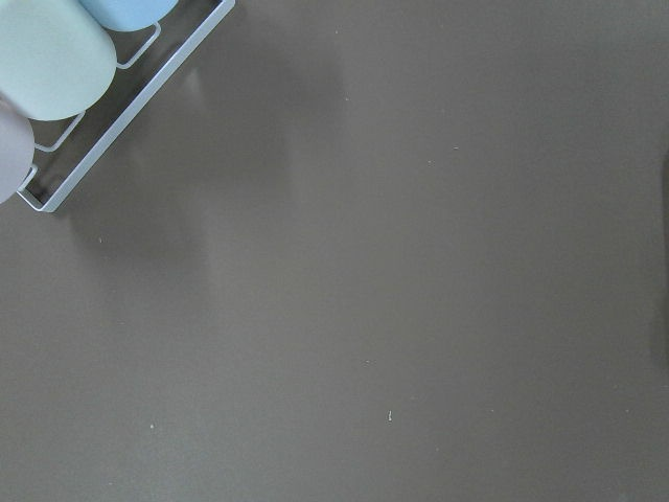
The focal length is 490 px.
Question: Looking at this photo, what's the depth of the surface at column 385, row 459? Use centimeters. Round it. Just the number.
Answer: 37

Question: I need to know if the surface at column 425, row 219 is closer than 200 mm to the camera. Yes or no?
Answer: No.

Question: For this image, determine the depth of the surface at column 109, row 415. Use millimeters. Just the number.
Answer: 383

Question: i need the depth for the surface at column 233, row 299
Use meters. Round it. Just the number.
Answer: 0.38

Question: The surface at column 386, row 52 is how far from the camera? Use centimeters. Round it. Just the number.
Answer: 37

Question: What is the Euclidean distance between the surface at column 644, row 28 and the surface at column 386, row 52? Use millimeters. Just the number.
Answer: 188

